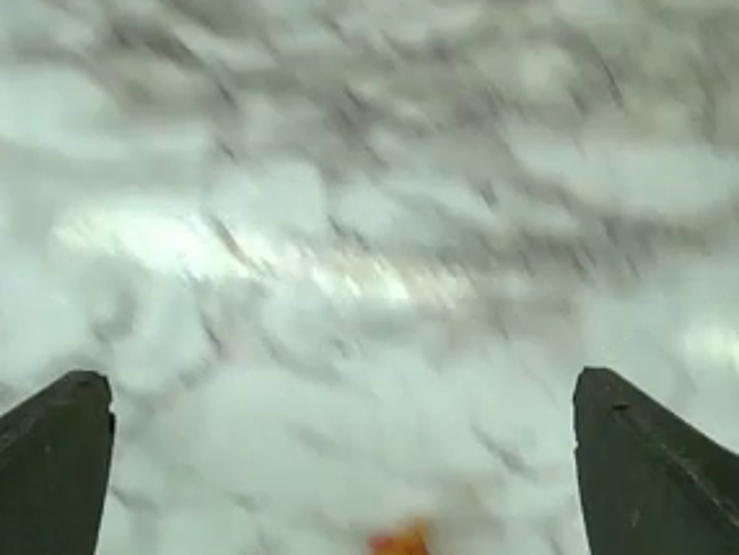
<question>need distance point 535,374 to point 213,149
Use millimeters.</question>
<answer>136 millimeters.</answer>
<question>How far away does point 213,149 sit from the point where this was shot (millimeters)?</question>
<answer>359 millimeters.</answer>
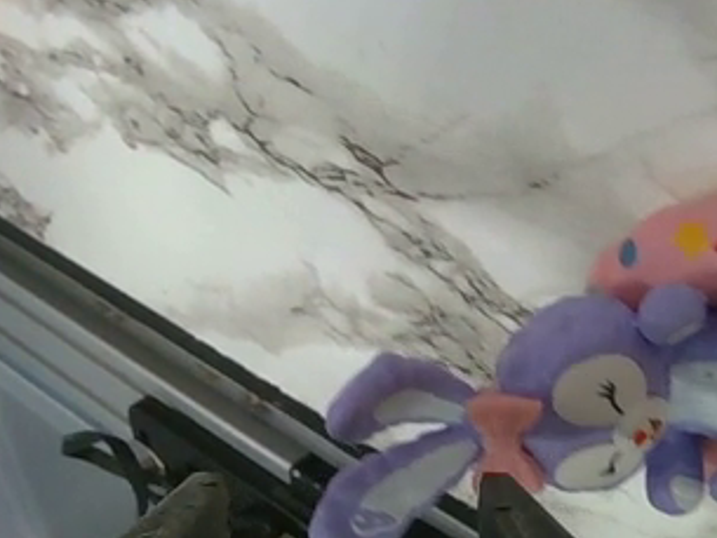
<question>need distance point 106,304 to point 222,297
Use millimeters.</question>
<answer>105 millimeters.</answer>
<question>How far away does point 541,433 sit from the point where this was shot (millimeters)?</question>
<answer>156 millimeters.</answer>
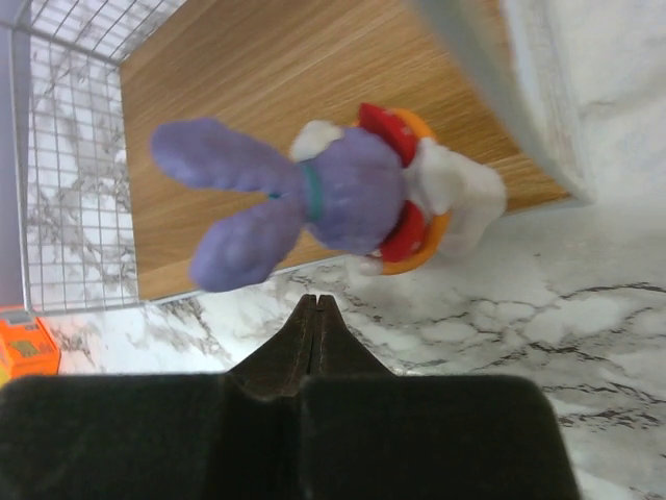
<question>need distance point 409,150 to point 219,307
Use millimeters.</question>
<answer>193 millimeters.</answer>
<question>How far away does point 86,245 sit from the point where this was shot (millimeters)?</question>
<answer>391 millimeters.</answer>
